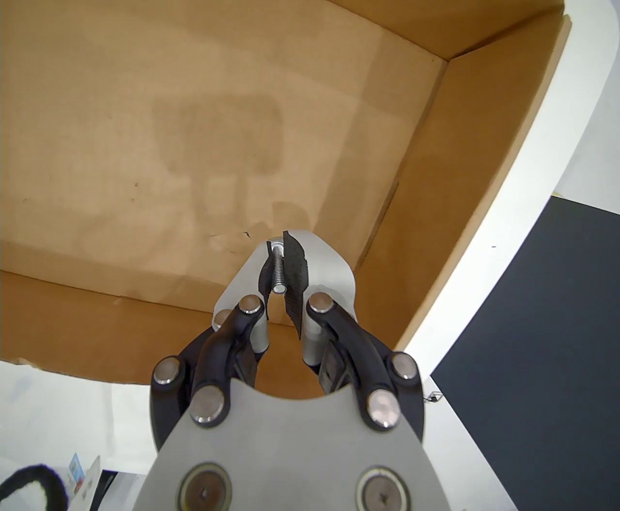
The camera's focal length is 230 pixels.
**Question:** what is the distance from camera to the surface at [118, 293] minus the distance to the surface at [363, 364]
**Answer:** 9.4 cm.

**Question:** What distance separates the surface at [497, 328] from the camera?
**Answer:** 22.9 cm.

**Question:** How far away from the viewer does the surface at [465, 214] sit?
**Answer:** 9.6 cm.

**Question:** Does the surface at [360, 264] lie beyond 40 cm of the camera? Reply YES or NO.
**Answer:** NO.

